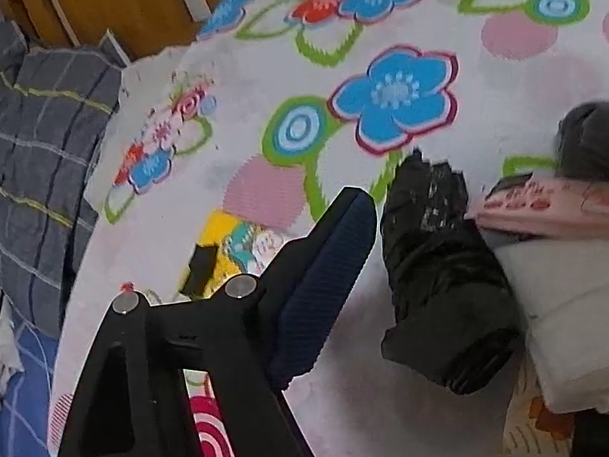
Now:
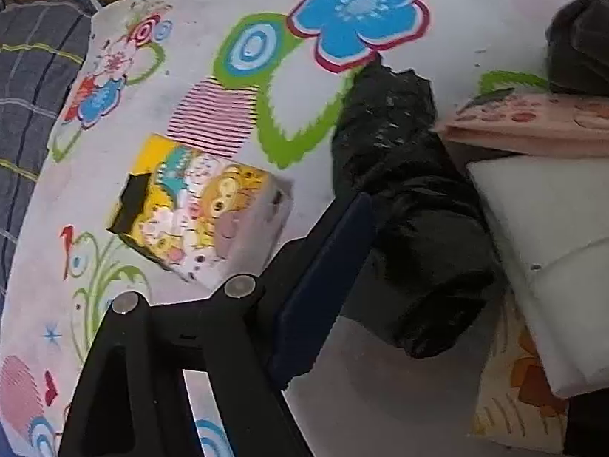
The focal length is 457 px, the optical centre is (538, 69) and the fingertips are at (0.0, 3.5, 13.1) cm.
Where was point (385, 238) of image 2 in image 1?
[434, 303]
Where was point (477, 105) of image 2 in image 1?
[502, 190]
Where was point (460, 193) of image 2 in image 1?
[490, 266]
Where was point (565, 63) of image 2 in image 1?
[574, 156]
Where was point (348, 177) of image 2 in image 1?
[397, 253]
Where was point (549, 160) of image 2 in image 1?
[560, 239]
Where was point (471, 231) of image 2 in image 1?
[500, 297]
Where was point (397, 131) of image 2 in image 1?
[438, 217]
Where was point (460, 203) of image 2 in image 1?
[491, 276]
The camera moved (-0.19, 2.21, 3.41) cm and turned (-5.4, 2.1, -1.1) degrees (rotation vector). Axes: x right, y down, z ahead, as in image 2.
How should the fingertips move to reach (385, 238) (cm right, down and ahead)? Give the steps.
In image 1: (434, 303)
Lens distortion: too large to triangulate
Estimated depth ≈ 11.2 cm
Right of the camera ≈ -4.1 cm
Down from the camera ≈ 4.5 cm
From the fingertips = (right, down, depth) - fingertips = (-4.1, 4.5, 11.2) - (0.0, 3.5, 13.1) = (-4.1, 1.0, -1.9) cm
Would closing now pinch that exact spot? maybe
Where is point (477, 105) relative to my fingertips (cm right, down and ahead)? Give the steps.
In image 1: (502, 190)
Lens distortion: too large to triangulate
Estimated depth ≈ 17.2 cm
Right of the camera = (x - centre x) · depth / focal length = (477 - 538) · 17.2 / 457 = -2.3 cm
Down from the camera = (y - centre y) · depth / focal length = (105 - 69) · 17.2 / 457 = 1.4 cm
From the fingertips = (right, down, depth) - fingertips = (-2.3, 1.4, 17.2) - (0.0, 3.5, 13.1) = (-2.3, -2.1, 4.1) cm
Would closing now pinch that exact spot? no
